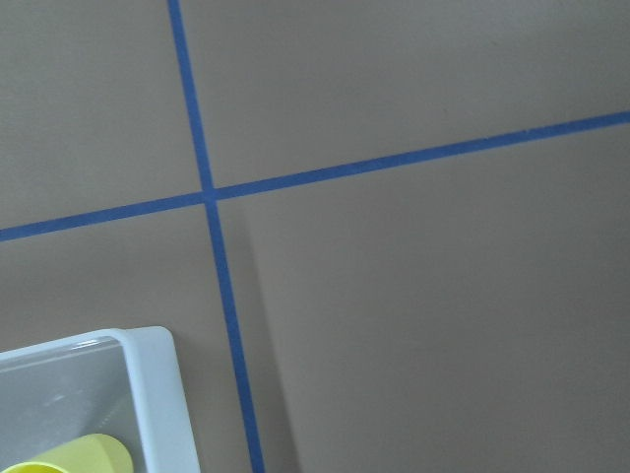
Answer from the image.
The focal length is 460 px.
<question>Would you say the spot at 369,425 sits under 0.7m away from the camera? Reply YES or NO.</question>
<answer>YES.</answer>
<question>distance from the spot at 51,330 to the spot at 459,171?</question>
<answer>That's roughly 0.36m.</answer>
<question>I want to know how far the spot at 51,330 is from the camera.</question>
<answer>0.37m, roughly.</answer>
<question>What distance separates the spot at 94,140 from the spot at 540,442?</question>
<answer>The distance is about 0.44m.</answer>
